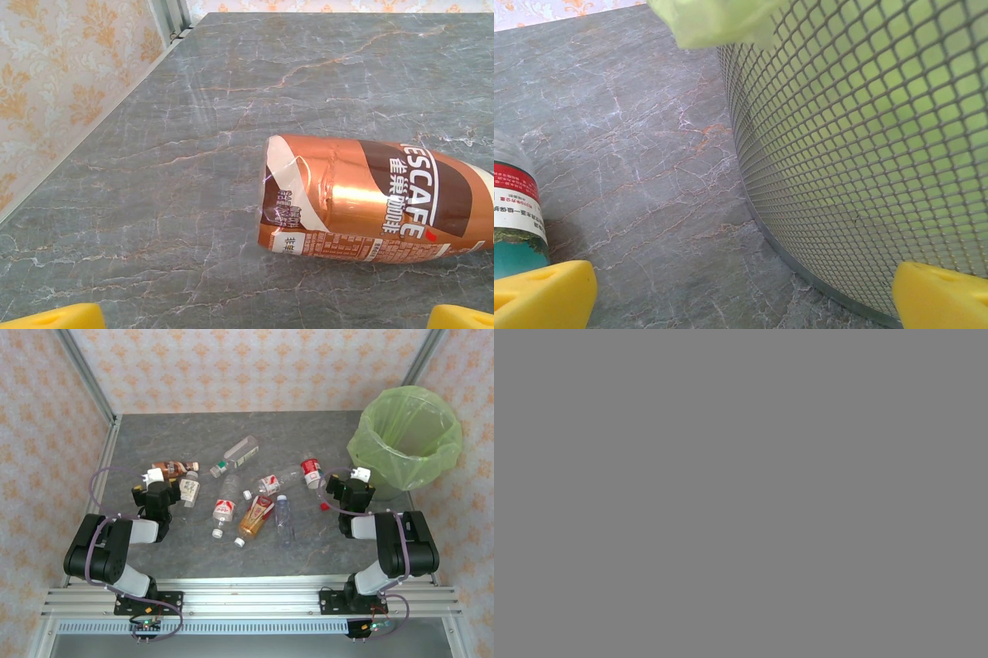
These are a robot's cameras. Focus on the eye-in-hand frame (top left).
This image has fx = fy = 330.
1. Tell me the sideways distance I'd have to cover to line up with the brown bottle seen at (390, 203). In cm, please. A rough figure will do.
5cm to the right
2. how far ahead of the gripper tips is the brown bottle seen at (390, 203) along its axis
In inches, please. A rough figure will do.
2in
